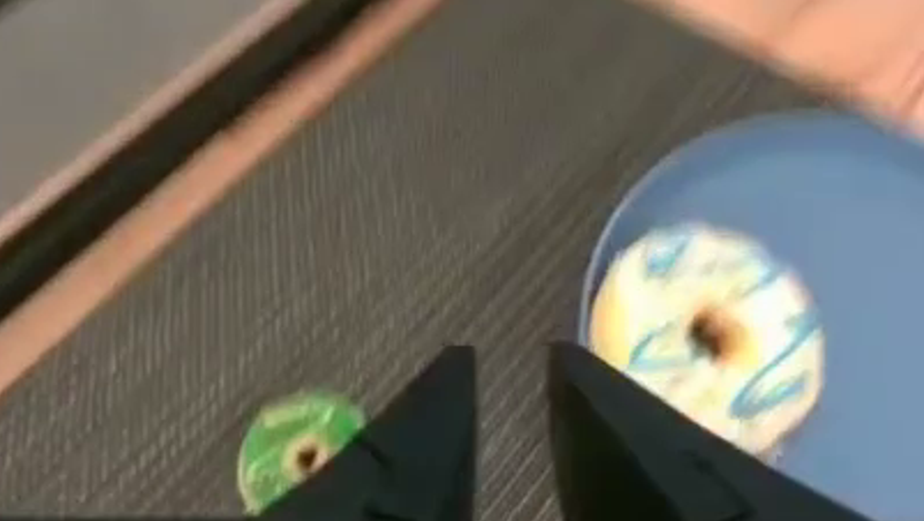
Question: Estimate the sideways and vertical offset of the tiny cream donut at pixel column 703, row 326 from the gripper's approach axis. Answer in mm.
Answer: The in-plane displacement from the gripper axis to the tiny cream donut at pixel column 703, row 326 amounts to 77 mm to the right and 57 mm down.

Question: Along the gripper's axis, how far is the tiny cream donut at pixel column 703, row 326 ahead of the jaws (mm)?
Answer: Close to 138 mm.

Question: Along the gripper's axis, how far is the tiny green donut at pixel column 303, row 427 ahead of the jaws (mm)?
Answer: Close to 137 mm.

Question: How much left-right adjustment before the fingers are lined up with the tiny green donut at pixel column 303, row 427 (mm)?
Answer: It comes to 64 mm to the left.

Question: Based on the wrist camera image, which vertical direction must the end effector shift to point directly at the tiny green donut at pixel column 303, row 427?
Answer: Go down to aim at the tiny green donut at pixel column 303, row 427.

